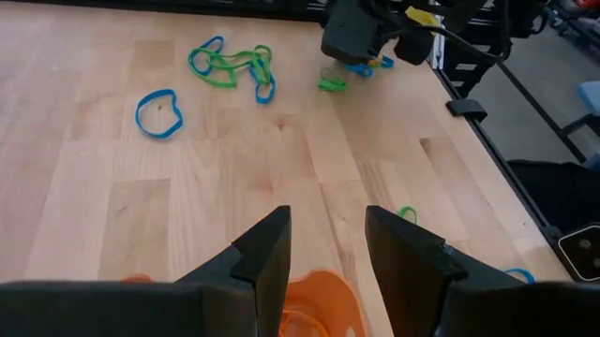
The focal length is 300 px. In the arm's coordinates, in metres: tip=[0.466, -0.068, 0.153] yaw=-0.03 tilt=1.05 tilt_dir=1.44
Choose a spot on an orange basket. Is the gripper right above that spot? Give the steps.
Orange basket: at (314, 304)
Going straight down, the gripper lands at: (280, 325)
Gap right in the image: about 0.022 m
Gap up in the image: about 0.011 m
Image right, in the arm's axes = (cos(yaw), sin(yaw)) = (cos(-0.03), sin(-0.03)) = (1.000, -0.030)
Image up, in the arm's axes = (-sin(yaw), cos(yaw)) = (0.030, 1.000)
Move = gap right * image right + gap up * image up = 0.022 * (1.000, -0.030) + 0.011 * (0.030, 1.000) = (0.022, 0.010) m
Target = tip + move = (0.466, -0.068) + (0.022, 0.010) = (0.488, -0.058) m
Length of the move = sqrt(0.022^2 + 0.010^2) = 0.024 m
Lined up (within 0.02 m)? 0.024 >= 0.02, so no
